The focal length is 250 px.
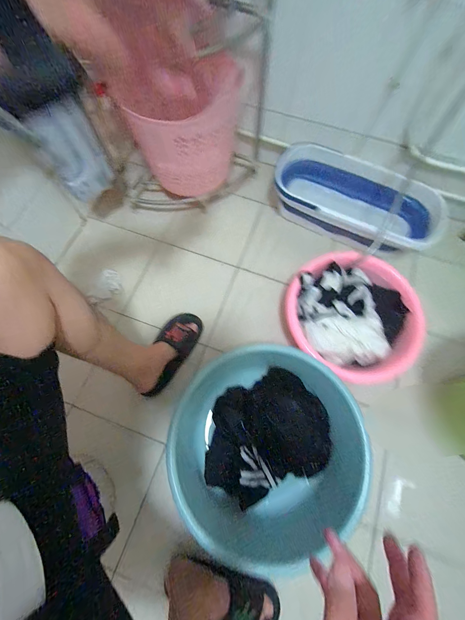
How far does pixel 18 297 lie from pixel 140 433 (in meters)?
0.530

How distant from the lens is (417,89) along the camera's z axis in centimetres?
68.6

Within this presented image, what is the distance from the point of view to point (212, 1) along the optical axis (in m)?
0.583

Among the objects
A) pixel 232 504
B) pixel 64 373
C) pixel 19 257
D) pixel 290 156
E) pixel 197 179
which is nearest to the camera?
pixel 19 257

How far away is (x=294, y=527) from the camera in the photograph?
1.862 feet

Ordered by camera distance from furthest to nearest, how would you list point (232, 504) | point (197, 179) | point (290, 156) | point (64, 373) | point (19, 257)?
point (290, 156) → point (197, 179) → point (64, 373) → point (232, 504) → point (19, 257)

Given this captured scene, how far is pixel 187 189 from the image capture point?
844 mm

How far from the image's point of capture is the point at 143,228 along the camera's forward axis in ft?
3.165

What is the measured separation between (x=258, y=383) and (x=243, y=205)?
2.208ft

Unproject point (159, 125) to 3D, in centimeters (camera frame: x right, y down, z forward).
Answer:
(-18.1, -45.8, 62.6)

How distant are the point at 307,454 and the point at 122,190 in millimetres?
1105

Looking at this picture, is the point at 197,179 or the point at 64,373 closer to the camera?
the point at 64,373

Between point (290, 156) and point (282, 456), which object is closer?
point (282, 456)

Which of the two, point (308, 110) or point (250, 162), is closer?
point (308, 110)

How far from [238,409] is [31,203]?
0.885 metres

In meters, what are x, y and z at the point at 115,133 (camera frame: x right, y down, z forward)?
(-0.374, -0.565, 0.805)

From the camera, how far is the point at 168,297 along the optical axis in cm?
85.6

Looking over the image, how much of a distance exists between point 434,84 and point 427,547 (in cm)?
128.4

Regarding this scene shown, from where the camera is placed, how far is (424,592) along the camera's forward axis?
20.1 cm

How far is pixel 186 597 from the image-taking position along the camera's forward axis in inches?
22.31

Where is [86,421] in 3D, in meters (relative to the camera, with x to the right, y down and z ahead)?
(-0.414, 0.317, 0.713)

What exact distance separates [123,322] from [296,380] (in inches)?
22.70

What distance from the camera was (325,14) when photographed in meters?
0.630
